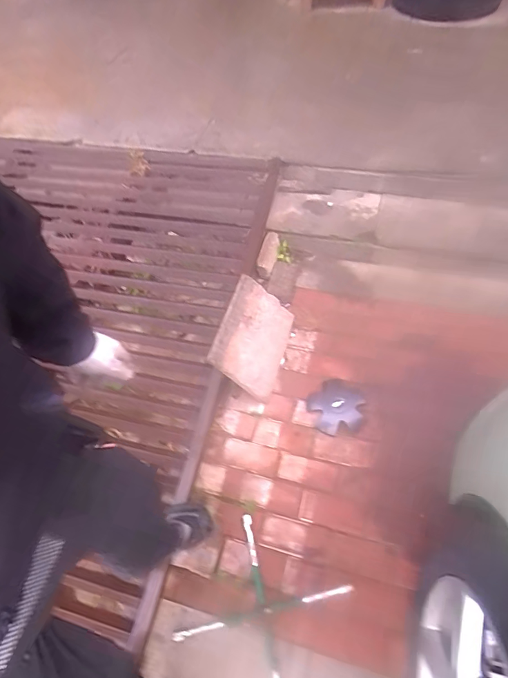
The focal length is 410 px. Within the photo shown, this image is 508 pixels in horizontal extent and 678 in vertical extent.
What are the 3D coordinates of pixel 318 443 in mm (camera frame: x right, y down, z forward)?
(216, 350, 1375)

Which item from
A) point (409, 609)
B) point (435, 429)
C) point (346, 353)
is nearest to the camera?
point (409, 609)

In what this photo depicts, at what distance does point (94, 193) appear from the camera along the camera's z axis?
1821mm

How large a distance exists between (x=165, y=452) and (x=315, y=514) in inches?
19.46

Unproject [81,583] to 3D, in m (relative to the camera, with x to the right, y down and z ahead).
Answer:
(-0.465, 0.659, 1.104)

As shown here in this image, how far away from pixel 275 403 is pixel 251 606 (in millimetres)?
613

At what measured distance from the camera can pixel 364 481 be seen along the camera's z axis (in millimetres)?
1313

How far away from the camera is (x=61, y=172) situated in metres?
1.97

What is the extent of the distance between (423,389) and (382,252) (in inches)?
25.38

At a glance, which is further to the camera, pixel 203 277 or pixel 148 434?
pixel 203 277

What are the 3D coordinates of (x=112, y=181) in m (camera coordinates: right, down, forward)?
(-0.640, -0.711, 1.851)

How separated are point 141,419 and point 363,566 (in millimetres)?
811

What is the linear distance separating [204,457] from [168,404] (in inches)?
8.33

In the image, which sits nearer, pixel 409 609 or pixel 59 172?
pixel 409 609

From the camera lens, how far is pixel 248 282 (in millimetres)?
1444

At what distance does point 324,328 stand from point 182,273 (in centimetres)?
60.2

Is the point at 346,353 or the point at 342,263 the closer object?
the point at 346,353

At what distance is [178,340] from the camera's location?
1.48 meters

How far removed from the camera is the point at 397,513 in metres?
1.26

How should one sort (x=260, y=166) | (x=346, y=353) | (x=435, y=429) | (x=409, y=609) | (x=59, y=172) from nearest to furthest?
1. (x=409, y=609)
2. (x=435, y=429)
3. (x=346, y=353)
4. (x=260, y=166)
5. (x=59, y=172)

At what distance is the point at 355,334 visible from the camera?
5.306ft

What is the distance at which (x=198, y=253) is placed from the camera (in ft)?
5.49

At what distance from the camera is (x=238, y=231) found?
1661 millimetres
